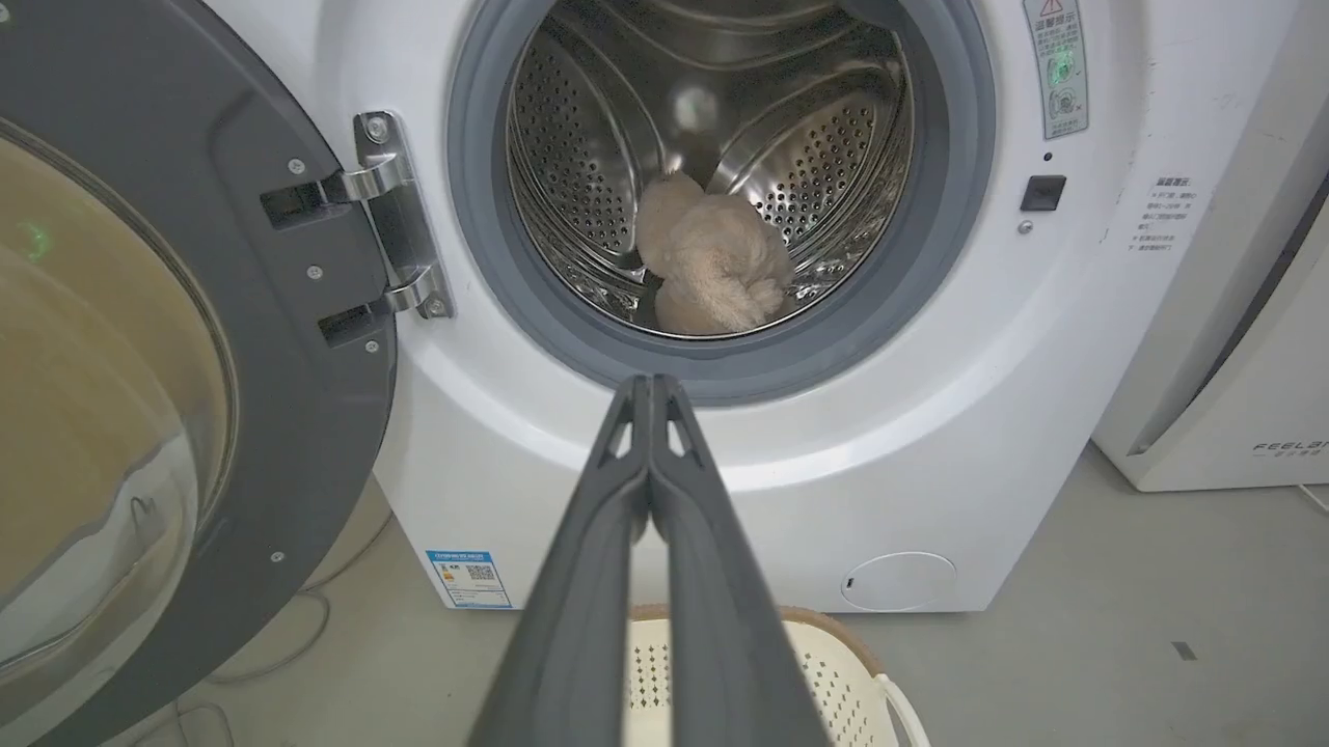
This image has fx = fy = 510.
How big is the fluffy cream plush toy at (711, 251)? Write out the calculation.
Actual span ≈ 13.9 cm
Edge pixels: (647, 269), (778, 233)
Span in pixels = sqrt((778 - 647)^2 + (269 - 233)^2) = 136 px
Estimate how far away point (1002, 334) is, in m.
0.36
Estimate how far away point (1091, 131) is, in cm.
28.7
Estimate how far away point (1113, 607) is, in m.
0.56
